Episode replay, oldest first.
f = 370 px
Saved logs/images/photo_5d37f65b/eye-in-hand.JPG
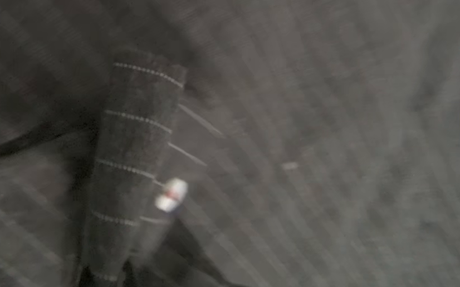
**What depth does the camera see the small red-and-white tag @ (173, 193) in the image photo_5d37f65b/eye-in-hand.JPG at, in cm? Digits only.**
15.4

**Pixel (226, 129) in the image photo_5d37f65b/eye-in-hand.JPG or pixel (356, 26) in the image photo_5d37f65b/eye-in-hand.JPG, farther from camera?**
pixel (356, 26) in the image photo_5d37f65b/eye-in-hand.JPG

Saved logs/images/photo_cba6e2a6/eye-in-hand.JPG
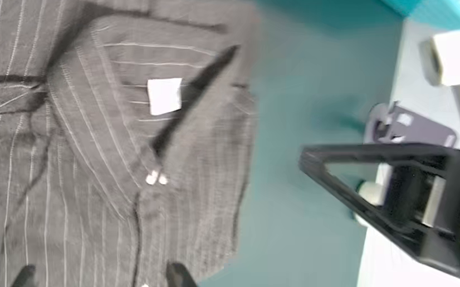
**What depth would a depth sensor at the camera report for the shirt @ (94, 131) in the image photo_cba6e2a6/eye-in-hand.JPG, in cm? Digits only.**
21.4

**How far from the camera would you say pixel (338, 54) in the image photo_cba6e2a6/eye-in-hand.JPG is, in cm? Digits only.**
53.7

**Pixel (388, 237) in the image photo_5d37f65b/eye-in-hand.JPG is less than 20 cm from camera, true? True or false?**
False.

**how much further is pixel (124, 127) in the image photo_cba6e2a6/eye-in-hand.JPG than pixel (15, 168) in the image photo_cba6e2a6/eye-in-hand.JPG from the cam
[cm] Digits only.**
5.0

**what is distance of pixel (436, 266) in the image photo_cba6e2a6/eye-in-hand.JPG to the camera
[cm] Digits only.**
28.5

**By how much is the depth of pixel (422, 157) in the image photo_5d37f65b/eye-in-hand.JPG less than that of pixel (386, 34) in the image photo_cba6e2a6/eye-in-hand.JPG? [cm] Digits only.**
34.9

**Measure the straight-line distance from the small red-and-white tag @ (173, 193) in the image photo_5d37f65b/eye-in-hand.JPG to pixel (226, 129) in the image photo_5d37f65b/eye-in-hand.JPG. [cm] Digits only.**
3.4

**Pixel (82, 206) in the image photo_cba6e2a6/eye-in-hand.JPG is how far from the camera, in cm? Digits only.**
21.9

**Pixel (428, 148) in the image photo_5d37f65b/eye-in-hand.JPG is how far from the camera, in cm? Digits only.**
30.5

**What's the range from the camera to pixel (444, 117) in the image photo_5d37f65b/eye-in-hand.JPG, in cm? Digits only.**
30.6

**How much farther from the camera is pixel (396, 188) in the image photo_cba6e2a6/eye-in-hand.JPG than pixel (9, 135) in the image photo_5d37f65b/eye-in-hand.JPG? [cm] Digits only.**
20.4

